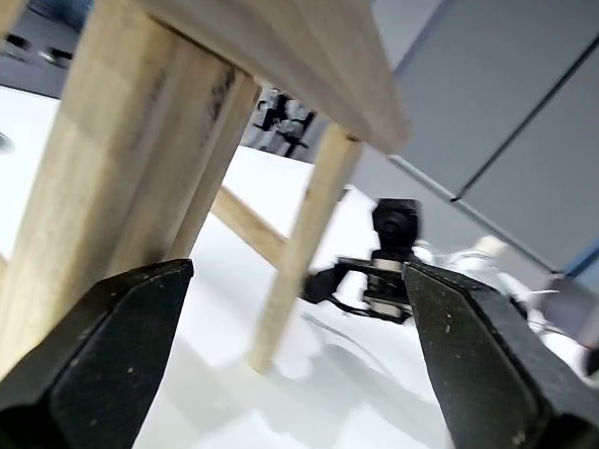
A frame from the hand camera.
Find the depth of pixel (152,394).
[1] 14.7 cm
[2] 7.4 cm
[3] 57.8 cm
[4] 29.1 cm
2
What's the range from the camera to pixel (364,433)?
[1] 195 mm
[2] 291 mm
2
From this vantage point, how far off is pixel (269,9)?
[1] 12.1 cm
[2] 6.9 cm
2
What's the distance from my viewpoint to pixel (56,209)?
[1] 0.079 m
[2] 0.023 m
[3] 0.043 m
1
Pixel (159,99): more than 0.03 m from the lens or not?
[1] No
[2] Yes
2
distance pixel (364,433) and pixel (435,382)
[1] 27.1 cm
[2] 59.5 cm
1
